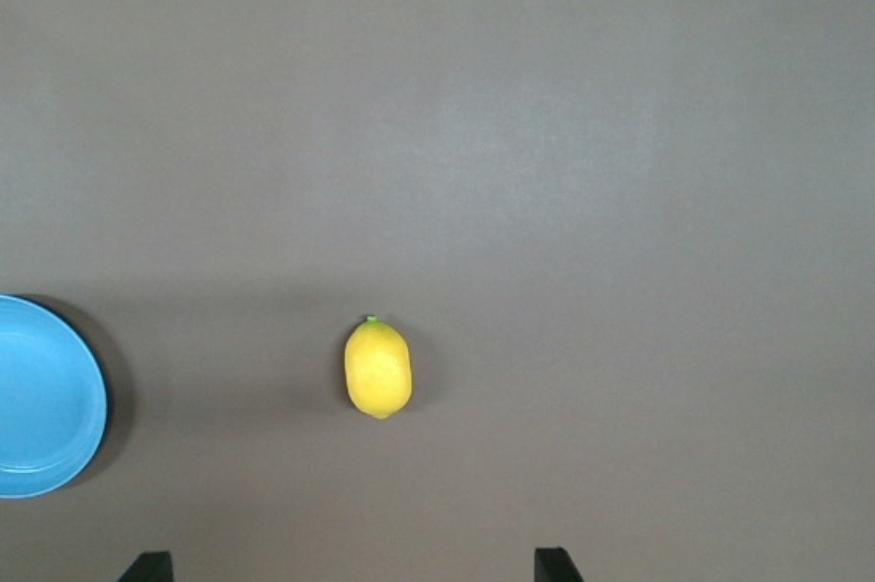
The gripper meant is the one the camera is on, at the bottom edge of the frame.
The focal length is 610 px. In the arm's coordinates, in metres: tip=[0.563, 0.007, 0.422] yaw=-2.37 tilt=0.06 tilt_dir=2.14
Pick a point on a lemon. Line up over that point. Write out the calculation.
Lemon: pixel (377, 356)
Where the gripper would land: (384, 326)
Error right in the picture ≈ -0.006 m
Error up in the picture ≈ -0.023 m
Picture right, in the arm's axes = (cos(yaw), sin(yaw)) = (cos(-2.37), sin(-2.37)) = (-0.717, -0.697)
Picture up, in the arm's axes = (-sin(yaw), cos(yaw)) = (0.697, -0.717)
Move = error right × picture right + error up × picture up = -0.006 × (-0.717, -0.697) + (-0.023) × (0.697, -0.717) = (-0.012, 0.021) m
Goal = tip + move = (0.563, 0.007) + (-0.012, 0.021) = (0.551, 0.028) m
Distance to move = √((-0.012)² + 0.021²) = 0.024 m
Lined up to begin with (within 0.02 m)? 0.024 ≥ 0.02, so no
